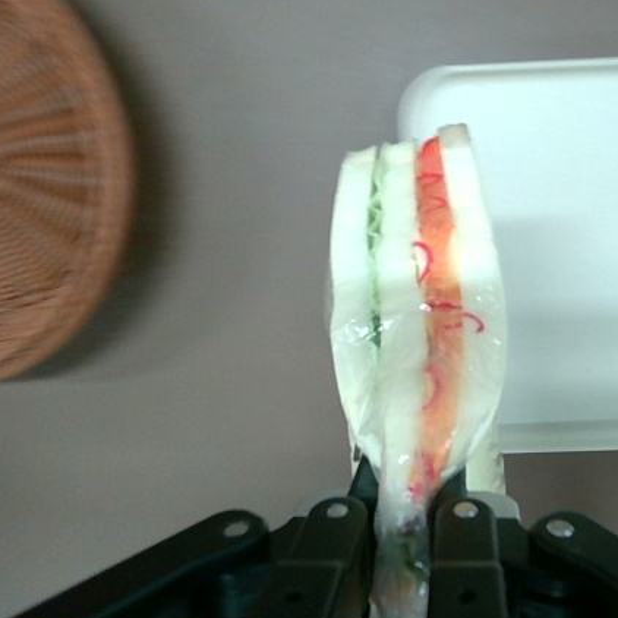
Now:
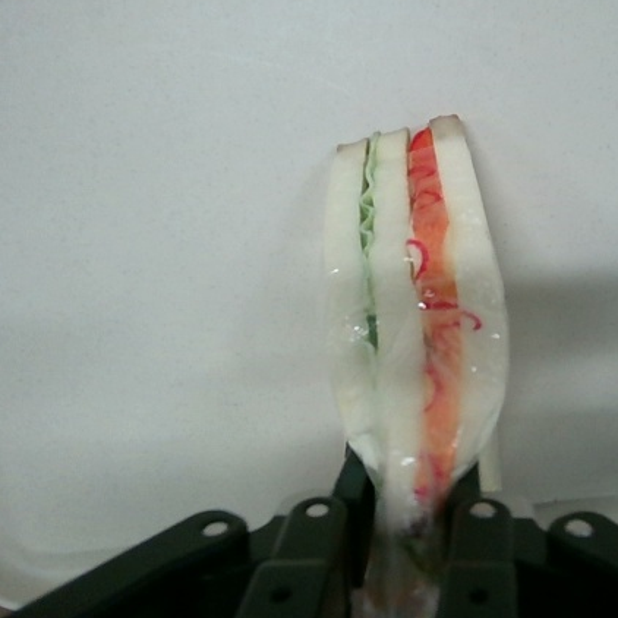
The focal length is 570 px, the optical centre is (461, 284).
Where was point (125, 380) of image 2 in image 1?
[523, 327]
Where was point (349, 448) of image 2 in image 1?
on the gripper
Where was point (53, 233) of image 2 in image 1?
[500, 245]
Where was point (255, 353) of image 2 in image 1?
[598, 317]
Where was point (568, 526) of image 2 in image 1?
on the gripper
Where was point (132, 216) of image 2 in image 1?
[544, 238]
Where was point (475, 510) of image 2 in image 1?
on the gripper
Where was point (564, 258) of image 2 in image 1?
out of view
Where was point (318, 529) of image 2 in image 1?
on the gripper
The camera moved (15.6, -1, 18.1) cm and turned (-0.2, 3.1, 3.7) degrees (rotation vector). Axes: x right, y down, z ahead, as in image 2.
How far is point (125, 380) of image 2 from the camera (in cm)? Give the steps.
Match in image 1: (523, 327)
Lens distortion: small
With the camera's turn undone = (523, 327) rotated by (0.2, -3.1, -3.7) degrees = (495, 322)
Parallax in x = 495 - 125 = 370 px
Pixels from centre = 495 - 461 = 34 px
Depth = (focal length · move right - pixels from centre · move ahead) / parallax = (570 · 15.6 - 34 · 18.1) / 370 = (8892 - 615.4) / 370 = 8276.6 / 370 = 22.4 cm
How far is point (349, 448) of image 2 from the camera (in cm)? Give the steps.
Match in image 1: it moves with the camera, so can't triangulate
Depth ≈ 14.9 cm
